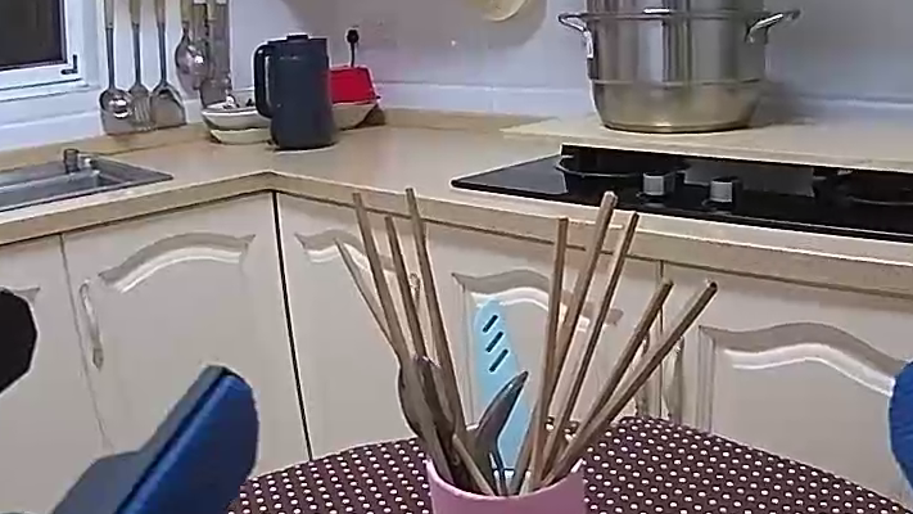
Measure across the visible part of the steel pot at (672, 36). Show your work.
Real size ≈ 29.5 cm
Edge pixels: (592, 91), (764, 3)
Size in the image = √((764 − 592)² + (91 − 3)²) = 193 px
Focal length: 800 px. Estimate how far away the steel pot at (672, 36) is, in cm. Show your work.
Depth = focal length × real size / size in the image = 800 × 29.5 / 193 = 122.3 cm
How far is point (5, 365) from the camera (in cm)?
12.1
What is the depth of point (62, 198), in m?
1.17
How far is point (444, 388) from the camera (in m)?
0.41
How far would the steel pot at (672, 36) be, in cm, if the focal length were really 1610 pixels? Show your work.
Depth = focal length × real size / size in the image = 1610 × 29.5 / 193 = 246.1 cm
